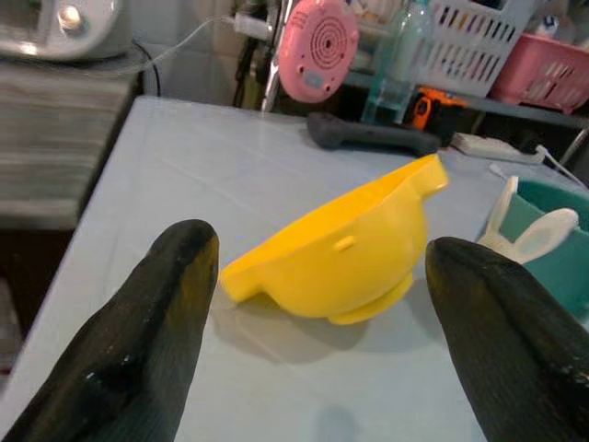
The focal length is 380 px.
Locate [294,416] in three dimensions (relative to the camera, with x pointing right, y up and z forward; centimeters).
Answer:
(-0.1, -9.6, 17.8)

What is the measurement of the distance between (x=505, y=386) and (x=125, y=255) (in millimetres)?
244

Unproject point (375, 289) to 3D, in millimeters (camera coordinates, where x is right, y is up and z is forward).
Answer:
(40, -36, 190)

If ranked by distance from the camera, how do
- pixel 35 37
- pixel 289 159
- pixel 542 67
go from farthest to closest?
pixel 542 67, pixel 35 37, pixel 289 159

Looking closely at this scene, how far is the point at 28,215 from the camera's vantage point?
0.27 meters

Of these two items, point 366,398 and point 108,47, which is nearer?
point 366,398

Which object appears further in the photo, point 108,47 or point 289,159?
point 108,47

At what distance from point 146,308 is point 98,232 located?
0.24 metres

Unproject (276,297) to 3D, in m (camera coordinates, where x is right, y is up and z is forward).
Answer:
(-0.011, -0.044, 0.208)

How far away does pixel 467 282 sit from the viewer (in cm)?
7.9

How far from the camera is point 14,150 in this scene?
13.46 inches

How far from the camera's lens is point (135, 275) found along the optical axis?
0.238 ft

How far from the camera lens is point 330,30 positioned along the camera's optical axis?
53.2cm

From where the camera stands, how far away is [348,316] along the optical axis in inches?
8.14

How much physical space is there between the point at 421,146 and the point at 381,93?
0.406 ft

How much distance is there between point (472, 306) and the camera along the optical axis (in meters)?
0.08

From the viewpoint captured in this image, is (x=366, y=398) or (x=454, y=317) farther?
(x=366, y=398)

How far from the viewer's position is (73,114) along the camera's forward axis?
440mm

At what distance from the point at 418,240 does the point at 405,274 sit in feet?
0.06

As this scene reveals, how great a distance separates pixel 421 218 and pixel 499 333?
5.44 inches

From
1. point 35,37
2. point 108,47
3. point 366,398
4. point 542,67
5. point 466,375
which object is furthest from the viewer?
point 542,67

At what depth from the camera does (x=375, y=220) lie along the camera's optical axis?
177 millimetres

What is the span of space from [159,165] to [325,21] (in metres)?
0.32
